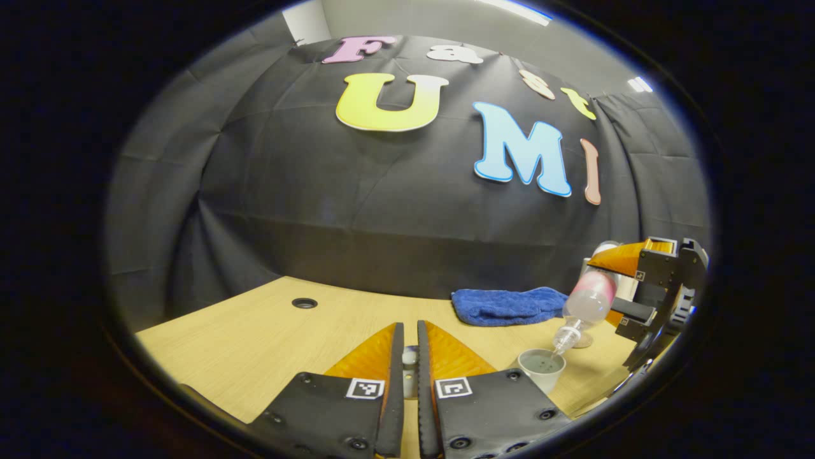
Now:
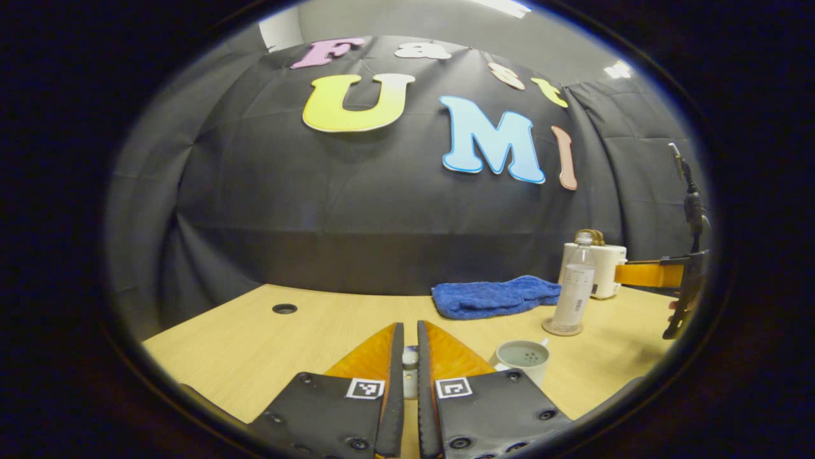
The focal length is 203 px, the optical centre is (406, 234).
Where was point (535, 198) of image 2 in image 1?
[560, 211]
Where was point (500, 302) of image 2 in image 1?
[518, 311]
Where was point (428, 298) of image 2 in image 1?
[447, 302]
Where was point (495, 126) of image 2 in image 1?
[526, 135]
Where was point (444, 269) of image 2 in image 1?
[466, 275]
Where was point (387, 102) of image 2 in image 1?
[421, 104]
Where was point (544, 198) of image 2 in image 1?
[568, 211]
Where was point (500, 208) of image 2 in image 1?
[525, 218]
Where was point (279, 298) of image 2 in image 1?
[299, 291]
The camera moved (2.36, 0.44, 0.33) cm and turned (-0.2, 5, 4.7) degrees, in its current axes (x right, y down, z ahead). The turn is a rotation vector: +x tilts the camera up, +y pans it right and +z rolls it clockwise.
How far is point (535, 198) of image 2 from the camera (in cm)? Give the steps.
Same point in image 1: (560, 211)
Lens distortion: too large to triangulate
Estimated depth ≈ 56.0 cm
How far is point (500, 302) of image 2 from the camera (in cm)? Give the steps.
Same point in image 1: (518, 311)
Lens distortion: too large to triangulate
Estimated depth ≈ 39.9 cm
